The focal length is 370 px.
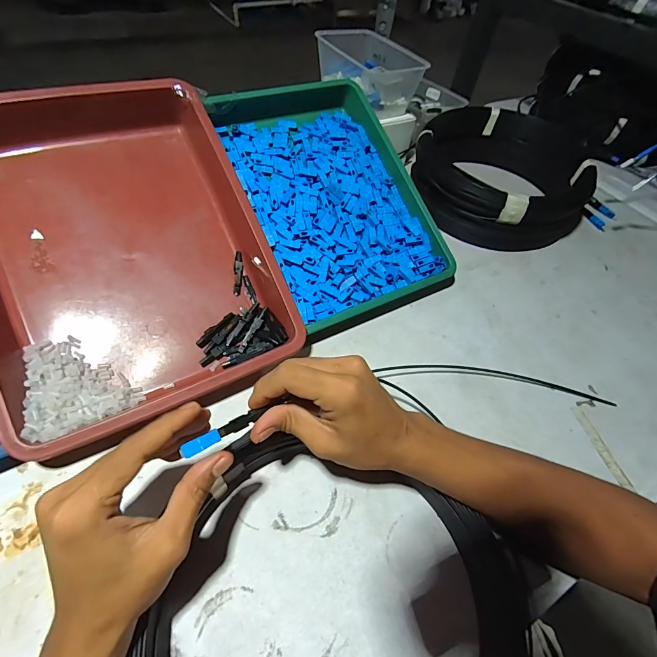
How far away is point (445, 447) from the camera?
0.27 metres

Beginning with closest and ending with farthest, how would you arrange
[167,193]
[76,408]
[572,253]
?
[76,408] → [167,193] → [572,253]

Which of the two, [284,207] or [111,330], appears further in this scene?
[284,207]

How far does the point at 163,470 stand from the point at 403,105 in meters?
0.62

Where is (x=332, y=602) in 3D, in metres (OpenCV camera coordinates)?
(0.003, 0.207, 0.277)

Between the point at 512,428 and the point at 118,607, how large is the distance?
0.35 metres

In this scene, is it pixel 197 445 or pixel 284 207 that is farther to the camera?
pixel 284 207

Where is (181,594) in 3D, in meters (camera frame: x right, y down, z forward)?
(-0.109, 0.197, 0.272)

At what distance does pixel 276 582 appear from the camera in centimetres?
28.2

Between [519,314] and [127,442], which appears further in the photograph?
[519,314]

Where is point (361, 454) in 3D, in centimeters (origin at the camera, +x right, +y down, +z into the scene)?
(2.3, 8.7, 25.4)

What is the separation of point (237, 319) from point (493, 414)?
0.29 metres

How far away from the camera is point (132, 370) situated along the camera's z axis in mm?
370

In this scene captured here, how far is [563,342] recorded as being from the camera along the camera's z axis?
1.485 feet

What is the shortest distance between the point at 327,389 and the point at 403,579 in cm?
17.5

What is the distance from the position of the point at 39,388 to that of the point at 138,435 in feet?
0.59

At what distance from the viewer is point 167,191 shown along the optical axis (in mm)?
435

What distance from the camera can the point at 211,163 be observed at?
16.97 inches

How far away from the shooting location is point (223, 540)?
0.977 feet

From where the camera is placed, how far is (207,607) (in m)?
0.27

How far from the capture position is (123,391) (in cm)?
35.4

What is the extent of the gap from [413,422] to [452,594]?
140 millimetres

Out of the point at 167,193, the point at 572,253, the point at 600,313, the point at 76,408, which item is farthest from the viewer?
the point at 572,253
